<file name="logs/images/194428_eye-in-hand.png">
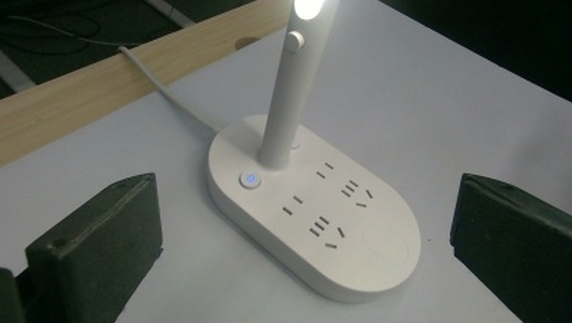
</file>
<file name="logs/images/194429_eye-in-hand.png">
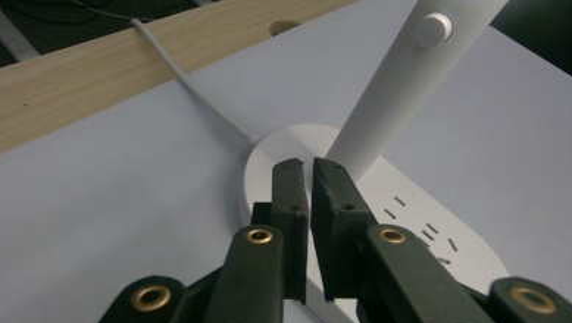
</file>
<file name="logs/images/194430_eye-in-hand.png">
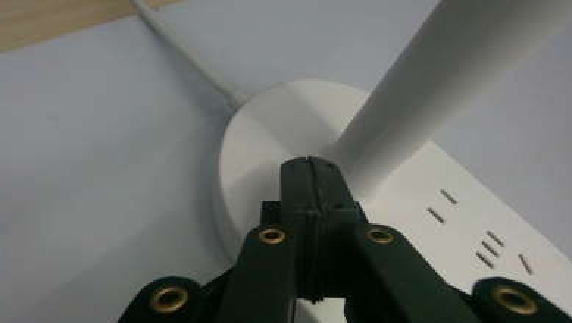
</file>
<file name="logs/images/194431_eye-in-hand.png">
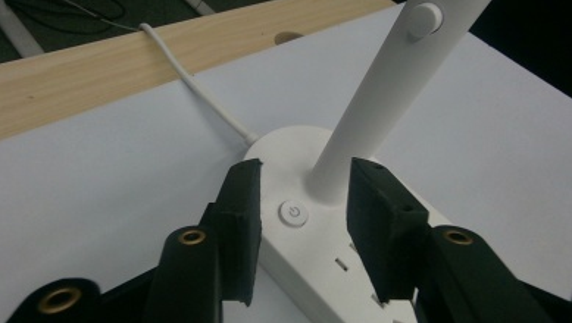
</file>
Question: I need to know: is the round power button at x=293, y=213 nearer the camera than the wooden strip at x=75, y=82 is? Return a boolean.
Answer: true

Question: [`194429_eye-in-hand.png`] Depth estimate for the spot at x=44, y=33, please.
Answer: about 1229mm

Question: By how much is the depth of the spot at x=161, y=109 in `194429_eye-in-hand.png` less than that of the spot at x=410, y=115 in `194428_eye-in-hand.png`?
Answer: 136mm

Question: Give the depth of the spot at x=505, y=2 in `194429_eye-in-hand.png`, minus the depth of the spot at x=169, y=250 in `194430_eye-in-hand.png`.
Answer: -32mm

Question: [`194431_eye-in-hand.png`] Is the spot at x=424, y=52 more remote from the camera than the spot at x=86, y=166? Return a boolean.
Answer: false

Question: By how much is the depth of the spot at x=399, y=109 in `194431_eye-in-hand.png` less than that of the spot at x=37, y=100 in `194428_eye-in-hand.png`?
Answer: 183mm

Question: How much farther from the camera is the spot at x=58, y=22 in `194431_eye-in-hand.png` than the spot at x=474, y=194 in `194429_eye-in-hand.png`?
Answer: 1068mm

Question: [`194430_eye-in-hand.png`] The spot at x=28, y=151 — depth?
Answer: about 128mm

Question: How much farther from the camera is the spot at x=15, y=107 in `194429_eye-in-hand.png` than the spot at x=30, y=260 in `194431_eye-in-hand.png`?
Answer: 76mm

